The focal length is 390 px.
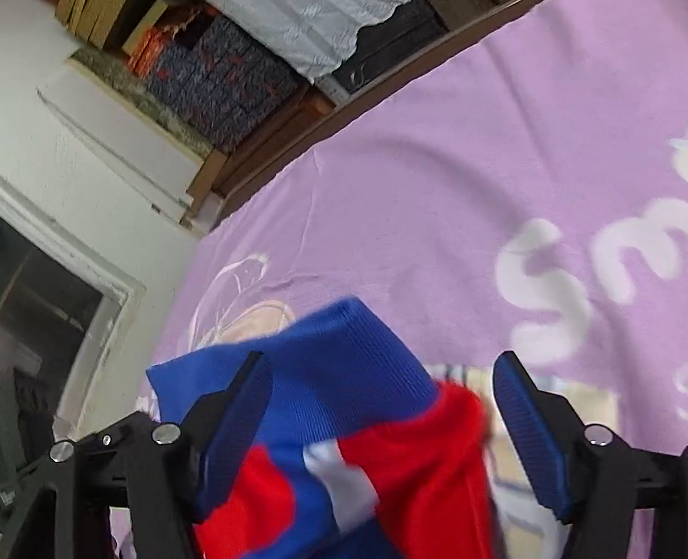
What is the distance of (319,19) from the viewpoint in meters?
0.873

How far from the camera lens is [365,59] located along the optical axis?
41.59 inches

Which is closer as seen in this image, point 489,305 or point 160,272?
point 489,305

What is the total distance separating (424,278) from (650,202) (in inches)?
5.41

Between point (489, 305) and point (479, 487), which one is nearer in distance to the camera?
point (479, 487)

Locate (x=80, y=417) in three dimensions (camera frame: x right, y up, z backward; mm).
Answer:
(-951, -498, -1075)

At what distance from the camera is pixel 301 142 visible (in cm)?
58.8

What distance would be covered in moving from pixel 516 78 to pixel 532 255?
0.612 feet

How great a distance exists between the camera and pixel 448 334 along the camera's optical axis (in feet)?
0.641

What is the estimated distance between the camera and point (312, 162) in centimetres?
48.0

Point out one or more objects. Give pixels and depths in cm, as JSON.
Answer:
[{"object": "purple blanket", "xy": [512, 163], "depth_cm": 22.1}]

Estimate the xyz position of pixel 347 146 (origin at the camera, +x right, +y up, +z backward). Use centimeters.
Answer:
(0.2, 15.3, -42.8)

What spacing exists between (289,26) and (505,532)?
114.5 cm

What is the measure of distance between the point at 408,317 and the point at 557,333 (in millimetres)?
92

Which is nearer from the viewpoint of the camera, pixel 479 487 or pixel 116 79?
pixel 479 487

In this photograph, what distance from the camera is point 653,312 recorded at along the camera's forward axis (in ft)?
0.384

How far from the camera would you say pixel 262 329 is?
1.130 feet

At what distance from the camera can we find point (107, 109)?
1239 millimetres
